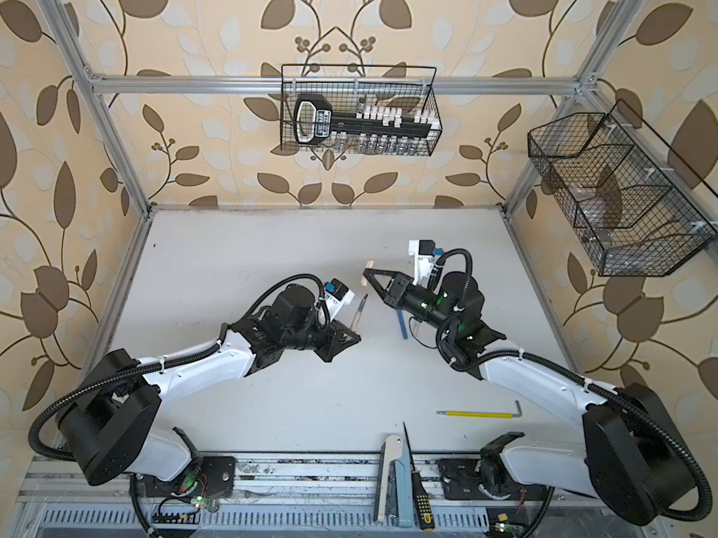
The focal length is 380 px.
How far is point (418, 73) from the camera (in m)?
0.916
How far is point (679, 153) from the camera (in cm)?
67.8
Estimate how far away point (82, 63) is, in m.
0.891
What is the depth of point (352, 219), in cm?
124.2
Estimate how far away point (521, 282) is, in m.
1.067
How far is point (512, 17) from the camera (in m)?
0.829
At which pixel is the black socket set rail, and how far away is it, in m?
(375, 128), 0.835 m
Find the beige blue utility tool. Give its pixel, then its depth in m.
(392, 458), 0.749 m
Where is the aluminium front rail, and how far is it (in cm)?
(178, 496), 66.6 cm
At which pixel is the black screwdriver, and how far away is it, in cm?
(424, 513), 69.0 cm
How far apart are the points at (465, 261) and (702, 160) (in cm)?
46.5
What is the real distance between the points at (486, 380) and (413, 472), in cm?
28.1
